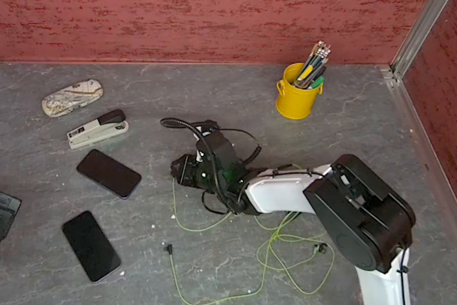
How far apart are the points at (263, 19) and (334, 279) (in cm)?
64.8
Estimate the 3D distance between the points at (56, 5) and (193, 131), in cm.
57.5
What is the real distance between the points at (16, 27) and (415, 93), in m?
1.130
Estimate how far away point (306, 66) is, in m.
1.054
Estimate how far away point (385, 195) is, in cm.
56.5
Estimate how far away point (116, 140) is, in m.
1.081
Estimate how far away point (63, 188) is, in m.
0.995
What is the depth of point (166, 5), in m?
1.109
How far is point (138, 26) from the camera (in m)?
1.165
